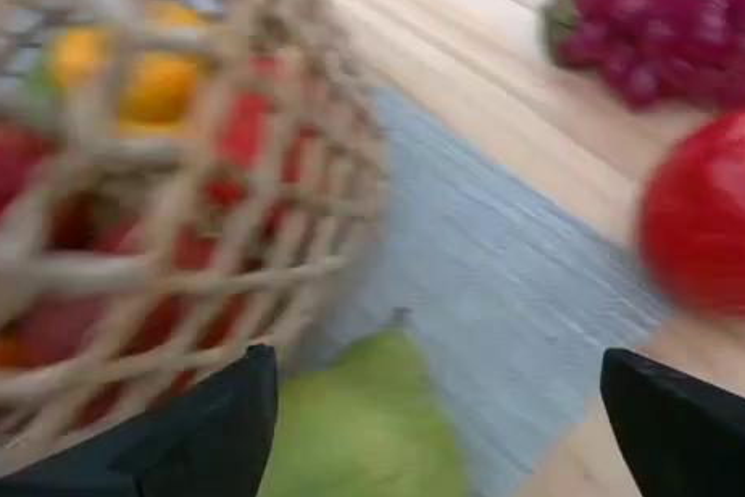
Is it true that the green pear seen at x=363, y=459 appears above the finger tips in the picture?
no
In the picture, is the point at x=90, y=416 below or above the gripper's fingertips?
below
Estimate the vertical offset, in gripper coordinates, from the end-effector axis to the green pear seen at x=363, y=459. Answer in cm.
4.6 cm down
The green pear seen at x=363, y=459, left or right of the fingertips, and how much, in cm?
2.1 cm to the left
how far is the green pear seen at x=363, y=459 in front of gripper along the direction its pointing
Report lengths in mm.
26 mm
